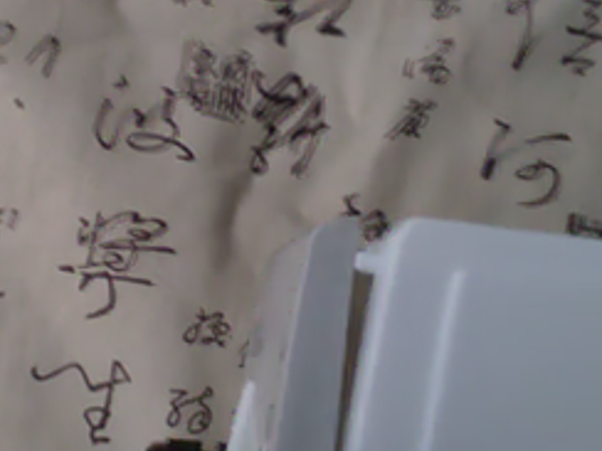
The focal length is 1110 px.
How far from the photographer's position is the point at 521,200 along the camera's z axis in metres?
0.456

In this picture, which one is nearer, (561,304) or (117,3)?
(561,304)

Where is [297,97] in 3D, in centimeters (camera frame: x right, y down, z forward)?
(-0.2, -5.1, 44.5)

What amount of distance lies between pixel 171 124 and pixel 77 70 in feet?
0.136

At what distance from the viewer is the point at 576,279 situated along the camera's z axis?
9.87 inches

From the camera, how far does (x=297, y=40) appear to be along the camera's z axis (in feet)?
1.466

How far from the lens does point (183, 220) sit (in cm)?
42.5

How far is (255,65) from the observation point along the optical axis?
0.443 metres

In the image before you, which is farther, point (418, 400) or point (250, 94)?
point (250, 94)

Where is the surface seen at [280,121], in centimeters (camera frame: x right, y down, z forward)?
(-0.8, -4.1, 44.3)

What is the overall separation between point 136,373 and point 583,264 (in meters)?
0.217

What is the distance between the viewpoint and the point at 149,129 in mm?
428

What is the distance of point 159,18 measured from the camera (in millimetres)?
436

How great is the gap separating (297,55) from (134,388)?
0.146 m

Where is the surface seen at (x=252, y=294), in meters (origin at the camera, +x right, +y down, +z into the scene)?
(-0.019, 0.027, 0.436)

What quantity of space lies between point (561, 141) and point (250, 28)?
0.439ft

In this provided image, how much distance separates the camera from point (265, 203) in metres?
0.439

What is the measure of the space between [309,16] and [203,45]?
45mm

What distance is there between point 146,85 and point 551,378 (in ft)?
0.766

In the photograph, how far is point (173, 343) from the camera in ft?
1.390
